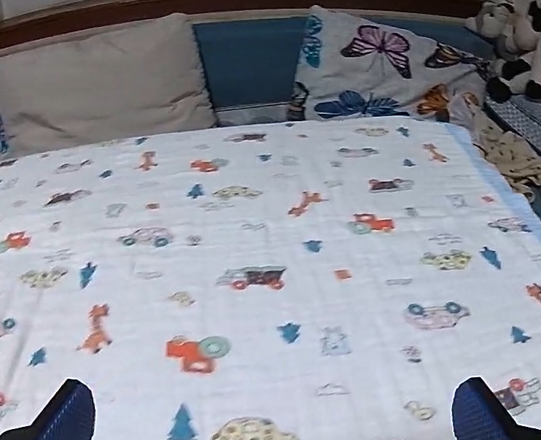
Query: In the actual world, the printed blanket at (243, 228) is how far from pixel (501, 126)?
1. 117.5 cm
2. 60.1 cm
Result: 1
Query: Depth of pixel (284, 8) minus depth of the printed blanket at (243, 228)?
1. 287.8 cm
2. 146.1 cm
3. 104.2 cm
4. 205.1 cm
Result: 3
Query: Can you measure pixel (475, 41) to pixel (79, 332)?
1. 14.5 cm
2. 146.8 cm
3. 31.3 cm
4. 67.8 cm
Result: 2
Query: Give me the range from the camera to pixel (401, 173).
1. 51.7 cm
2. 13.1 cm
3. 20.7 cm
4. 32.7 cm
Result: 1
